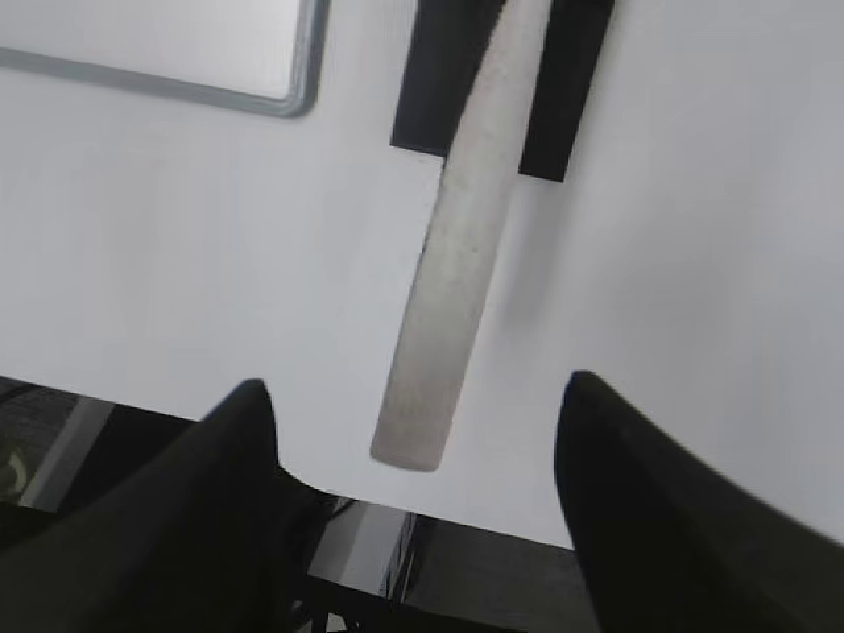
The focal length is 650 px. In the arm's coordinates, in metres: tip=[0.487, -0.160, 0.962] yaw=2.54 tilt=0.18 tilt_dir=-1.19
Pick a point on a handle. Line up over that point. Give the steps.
Handle: at (462, 251)
Spot straight below the gripper: (438, 347)
Offset right in the picture: about 0.005 m
Offset up in the picture: about 0.023 m
Picture right, in the arm's axes = (cos(yaw), sin(yaw)) = (cos(2.54), sin(2.54)) = (-0.824, 0.566)
Picture up, in the arm's axes = (-sin(yaw), cos(yaw)) = (-0.566, -0.824)
Move = offset right * picture right + offset up * picture up = 0.005 * (-0.824, 0.566) + 0.023 * (-0.566, -0.824) = (-0.017, -0.016) m
Goal = tip + move = (0.487, -0.160) + (-0.017, -0.016) = (0.470, -0.176) m
Length of the move = sqrt((-0.017)^2 + (-0.016)^2) = 0.023 m
Lined up already (within 0.02 m)? 0.023 >= 0.02, so no
